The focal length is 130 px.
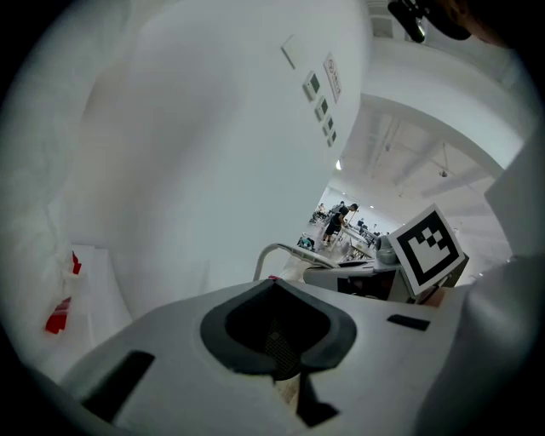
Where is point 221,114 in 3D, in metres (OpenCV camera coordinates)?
(-0.104, -0.218, 0.219)

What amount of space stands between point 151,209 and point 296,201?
0.66 m

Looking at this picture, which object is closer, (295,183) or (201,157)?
(201,157)

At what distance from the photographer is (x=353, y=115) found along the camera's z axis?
2.728 ft

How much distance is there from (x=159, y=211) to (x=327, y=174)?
1.03 meters

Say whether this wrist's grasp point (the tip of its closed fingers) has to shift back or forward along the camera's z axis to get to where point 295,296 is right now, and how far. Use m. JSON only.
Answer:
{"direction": "back", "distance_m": 0.034}

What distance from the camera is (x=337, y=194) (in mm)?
4807

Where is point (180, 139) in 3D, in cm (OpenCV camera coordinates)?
(-16.9, -14.7, 18.9)

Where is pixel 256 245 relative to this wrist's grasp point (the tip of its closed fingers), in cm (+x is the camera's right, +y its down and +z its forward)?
(-7.9, 8.7, 51.3)

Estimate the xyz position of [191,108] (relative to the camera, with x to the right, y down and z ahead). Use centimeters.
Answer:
(-14.7, -20.0, 17.1)

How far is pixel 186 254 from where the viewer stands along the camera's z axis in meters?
0.33

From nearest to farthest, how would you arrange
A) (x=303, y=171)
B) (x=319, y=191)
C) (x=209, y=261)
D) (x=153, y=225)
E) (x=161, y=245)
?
(x=153, y=225) → (x=161, y=245) → (x=209, y=261) → (x=303, y=171) → (x=319, y=191)

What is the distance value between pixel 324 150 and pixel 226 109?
0.65 meters

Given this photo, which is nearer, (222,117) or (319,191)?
(222,117)

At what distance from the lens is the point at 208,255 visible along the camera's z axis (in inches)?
15.67

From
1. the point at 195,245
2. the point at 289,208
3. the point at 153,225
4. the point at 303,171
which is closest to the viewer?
the point at 153,225

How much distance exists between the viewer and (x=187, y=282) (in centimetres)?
37.5

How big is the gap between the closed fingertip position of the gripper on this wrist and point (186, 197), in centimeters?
26.6

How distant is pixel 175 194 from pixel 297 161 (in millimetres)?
477

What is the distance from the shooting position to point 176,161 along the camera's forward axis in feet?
0.67

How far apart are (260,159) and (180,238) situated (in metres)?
0.31

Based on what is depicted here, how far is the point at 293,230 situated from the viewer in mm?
937

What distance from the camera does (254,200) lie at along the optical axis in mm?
443

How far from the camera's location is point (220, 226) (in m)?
0.38

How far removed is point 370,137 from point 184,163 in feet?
13.31

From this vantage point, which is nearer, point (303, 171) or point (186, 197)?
point (186, 197)

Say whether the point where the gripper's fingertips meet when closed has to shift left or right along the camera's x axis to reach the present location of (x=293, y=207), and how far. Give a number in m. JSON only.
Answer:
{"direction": "right", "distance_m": 0.120}
